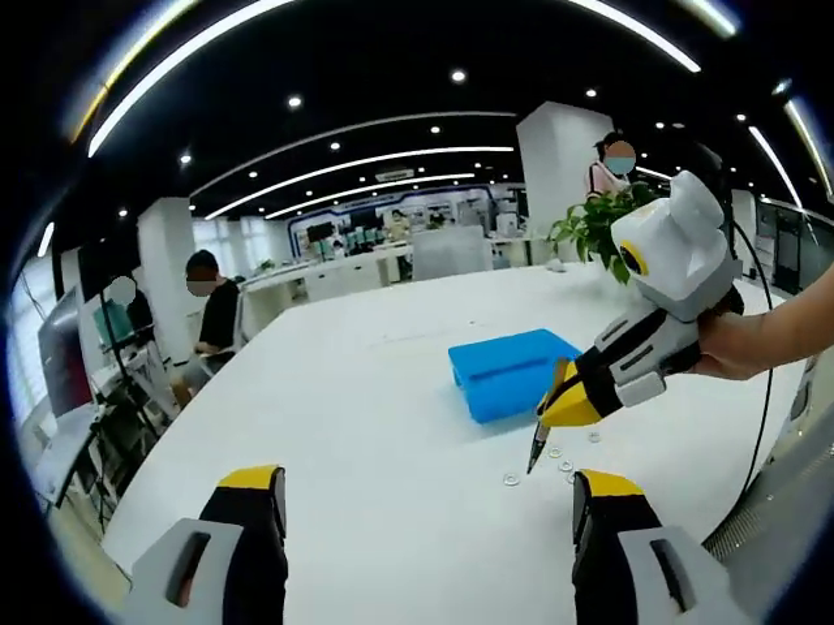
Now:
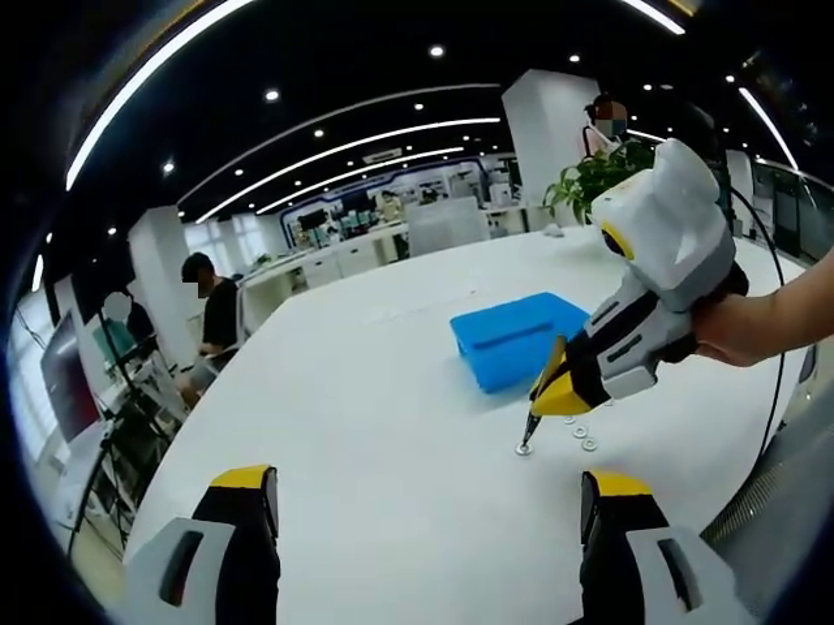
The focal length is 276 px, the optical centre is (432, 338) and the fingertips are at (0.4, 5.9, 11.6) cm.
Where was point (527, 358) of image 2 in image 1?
[521, 391]
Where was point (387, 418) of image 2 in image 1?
[380, 440]
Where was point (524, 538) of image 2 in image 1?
[511, 563]
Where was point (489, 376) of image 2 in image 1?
[483, 408]
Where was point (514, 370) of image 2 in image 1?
[508, 402]
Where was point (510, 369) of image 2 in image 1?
[504, 400]
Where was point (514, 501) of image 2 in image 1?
[505, 530]
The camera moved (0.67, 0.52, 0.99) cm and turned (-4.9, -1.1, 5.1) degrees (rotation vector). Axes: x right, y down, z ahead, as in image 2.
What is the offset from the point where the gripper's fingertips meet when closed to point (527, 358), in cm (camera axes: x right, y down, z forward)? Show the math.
In image 1: (521, 391)
Lens distortion: small
Corrected for the turn = (521, 391) rotated by (4.9, 1.1, -5.1) degrees = (529, 359)
Shift in x = 529 - 527 = 2 px, too small to triangulate
Estimated depth ≈ 30.7 cm
Right of the camera ≈ 11.1 cm
Down from the camera ≈ 2.4 cm
Offset = (right, down, depth) - fingertips = (11.1, 2.4, 30.7) - (0.4, 5.9, 11.6) = (10.7, -3.5, 19.1) cm
If I closed now, would that point be between the fingertips? no
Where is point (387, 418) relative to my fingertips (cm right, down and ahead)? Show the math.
In image 1: (380, 440)
Lens distortion: small
Corrected for the turn = (380, 440) rotated by (4.9, 1.1, -5.1) degrees = (395, 418)
Shift in x = 395 - 387 = 8 px, too small to triangulate
Estimated depth ≈ 32.4 cm
Right of the camera ≈ -5.4 cm
Down from the camera ≈ 9.8 cm
Offset = (right, down, depth) - fingertips = (-5.4, 9.8, 32.4) - (0.4, 5.9, 11.6) = (-5.8, 3.9, 20.8) cm
If I closed now, would that point be between the fingertips? no
